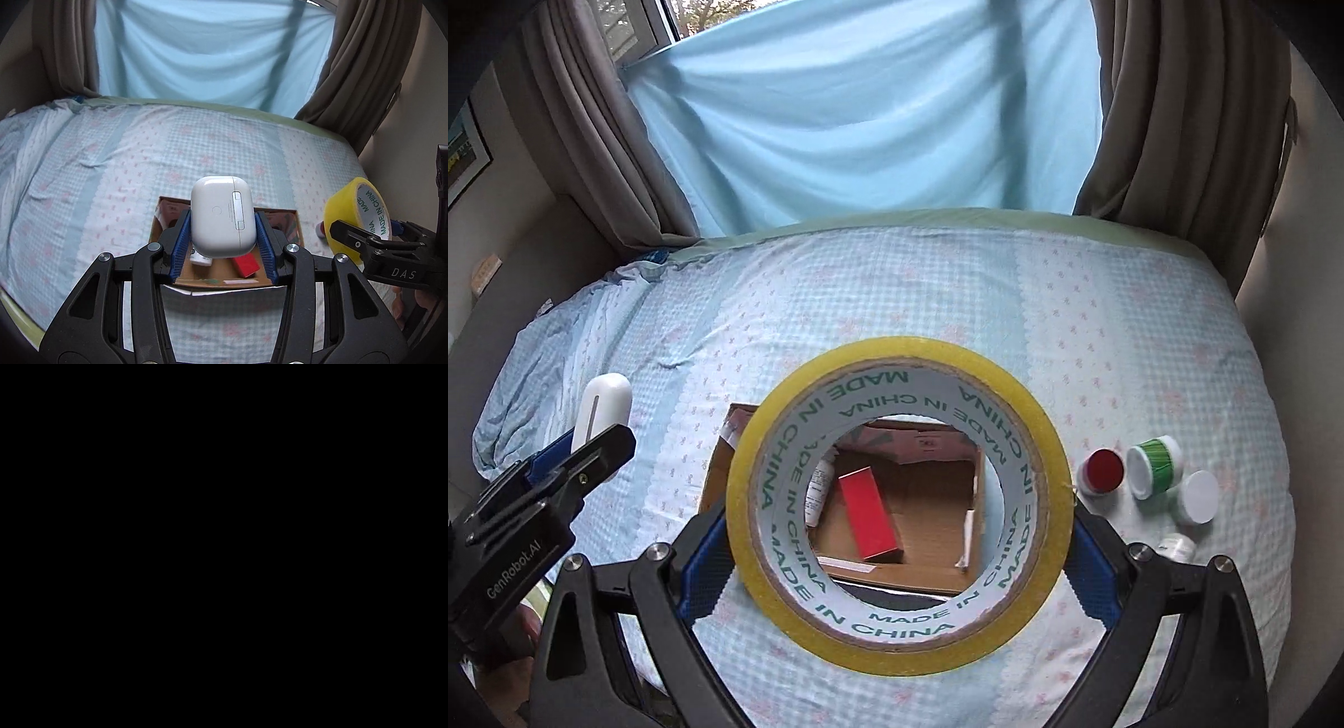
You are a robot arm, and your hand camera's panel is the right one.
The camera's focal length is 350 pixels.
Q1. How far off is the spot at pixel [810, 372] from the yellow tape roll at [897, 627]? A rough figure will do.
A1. Roughly 8 cm in a straight line.

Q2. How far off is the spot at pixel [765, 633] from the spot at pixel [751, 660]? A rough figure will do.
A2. Roughly 5 cm in a straight line.

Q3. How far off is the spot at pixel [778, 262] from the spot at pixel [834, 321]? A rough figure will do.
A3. Roughly 25 cm in a straight line.

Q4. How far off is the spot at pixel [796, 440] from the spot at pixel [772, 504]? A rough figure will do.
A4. Roughly 2 cm in a straight line.

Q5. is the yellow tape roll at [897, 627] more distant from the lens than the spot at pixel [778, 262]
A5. no

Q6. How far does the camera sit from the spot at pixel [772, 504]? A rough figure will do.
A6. Looks like 9 cm.

